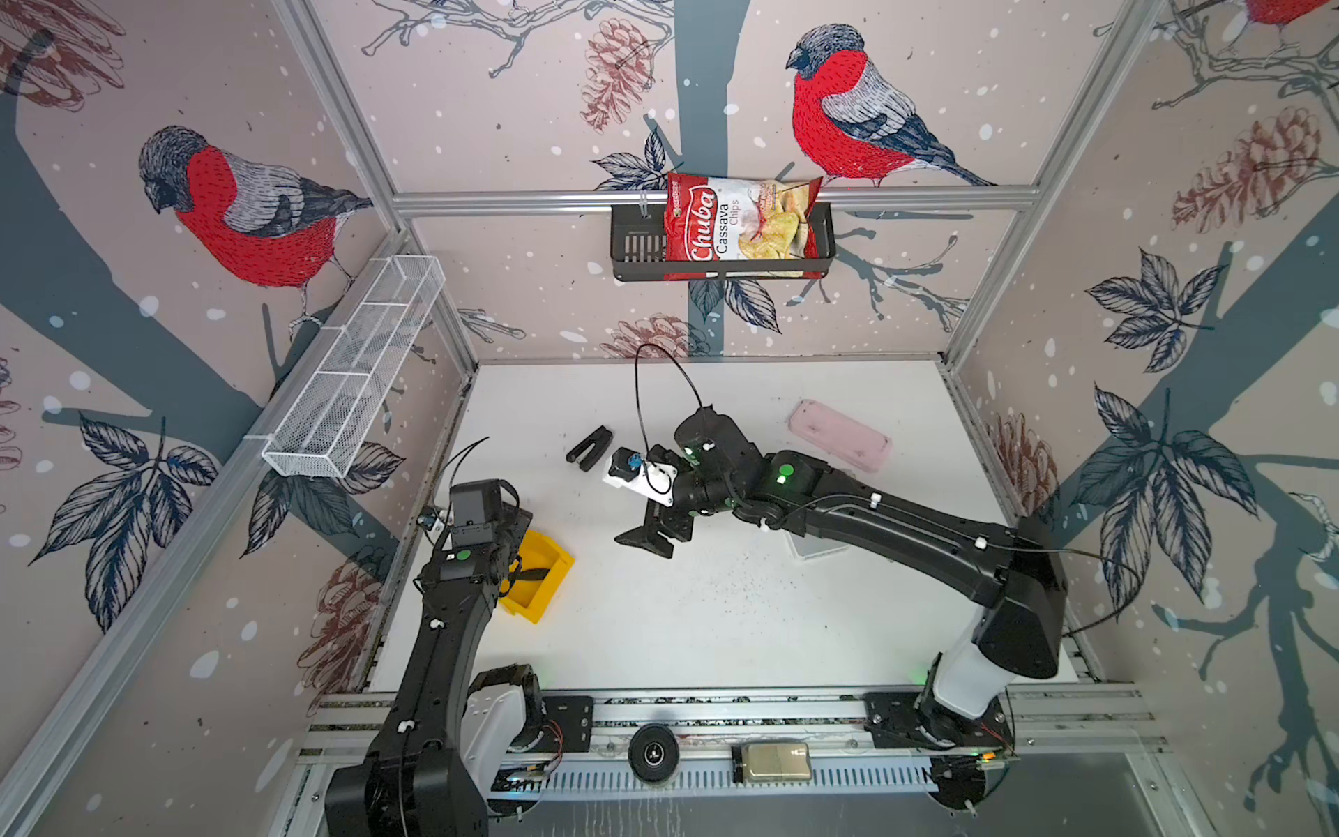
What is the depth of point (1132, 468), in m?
0.767
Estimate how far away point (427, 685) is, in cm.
45.4
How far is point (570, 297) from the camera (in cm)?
113.9
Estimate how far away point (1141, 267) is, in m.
0.738
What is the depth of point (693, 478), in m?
0.627
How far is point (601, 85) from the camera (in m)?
0.832
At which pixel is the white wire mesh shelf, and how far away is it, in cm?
(314, 432), 71.0 cm
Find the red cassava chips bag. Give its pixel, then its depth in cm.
(708, 217), 89.1 cm
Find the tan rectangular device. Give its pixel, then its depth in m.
(780, 759), 0.686 m
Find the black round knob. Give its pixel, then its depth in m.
(653, 749), 0.630 m
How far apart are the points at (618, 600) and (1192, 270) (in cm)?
95.2
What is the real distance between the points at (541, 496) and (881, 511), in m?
0.695
